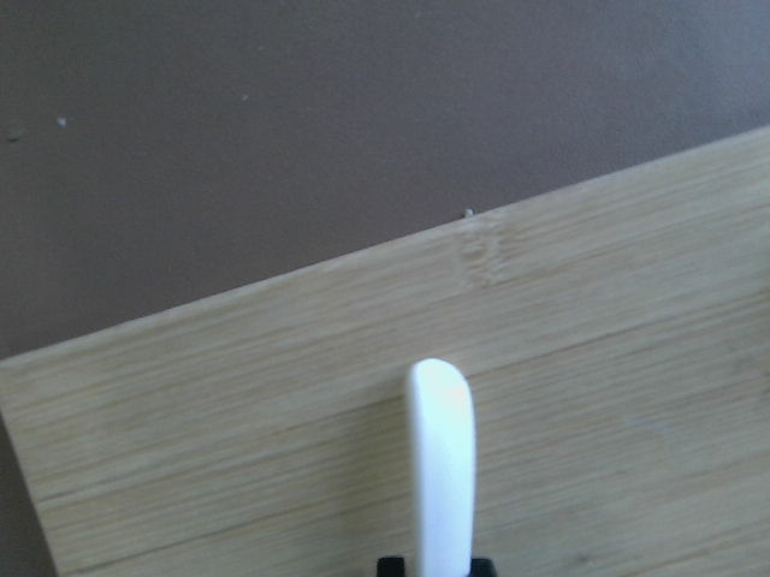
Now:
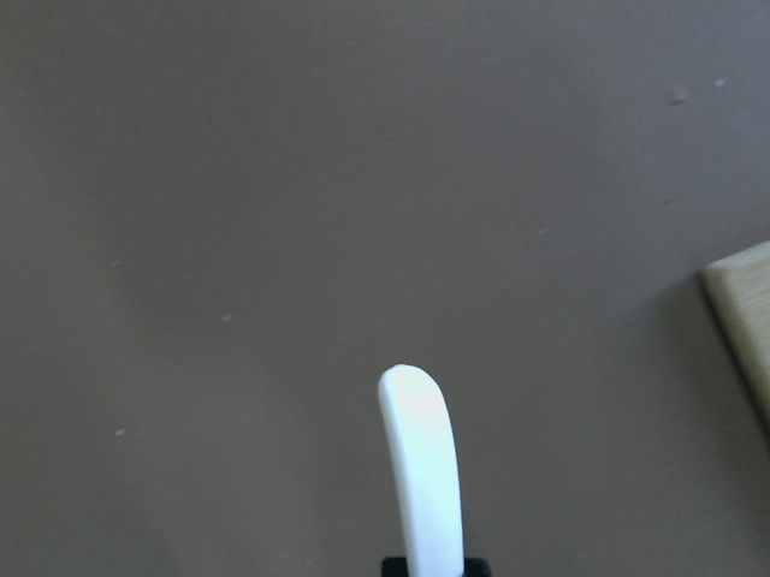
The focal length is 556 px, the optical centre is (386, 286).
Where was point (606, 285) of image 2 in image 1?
out of view
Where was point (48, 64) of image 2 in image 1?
out of view
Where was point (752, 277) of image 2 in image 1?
[21, 380]
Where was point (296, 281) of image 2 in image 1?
out of view
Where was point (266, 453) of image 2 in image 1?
out of view
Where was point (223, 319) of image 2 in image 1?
out of view
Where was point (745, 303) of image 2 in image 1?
[10, 413]
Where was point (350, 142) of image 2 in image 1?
out of view
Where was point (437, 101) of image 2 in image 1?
out of view
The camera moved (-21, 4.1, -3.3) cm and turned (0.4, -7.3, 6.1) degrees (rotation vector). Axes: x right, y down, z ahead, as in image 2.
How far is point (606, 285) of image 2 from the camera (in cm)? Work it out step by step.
In image 1: out of view, so can't triangulate
Estimated depth ≈ 22.2 cm
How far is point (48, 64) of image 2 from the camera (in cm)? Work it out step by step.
In image 1: out of view, so can't triangulate
Estimated depth ≈ 24.7 cm
